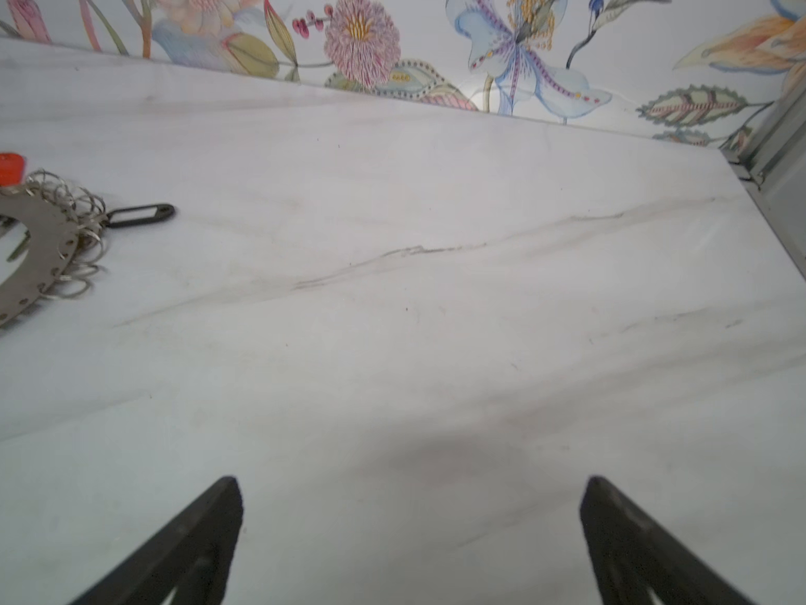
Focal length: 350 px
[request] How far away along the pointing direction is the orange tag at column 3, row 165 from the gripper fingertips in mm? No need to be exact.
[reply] ~236 mm
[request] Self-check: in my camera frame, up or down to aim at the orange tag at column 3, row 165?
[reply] Up
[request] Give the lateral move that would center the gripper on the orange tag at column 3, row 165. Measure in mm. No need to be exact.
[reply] 322 mm left
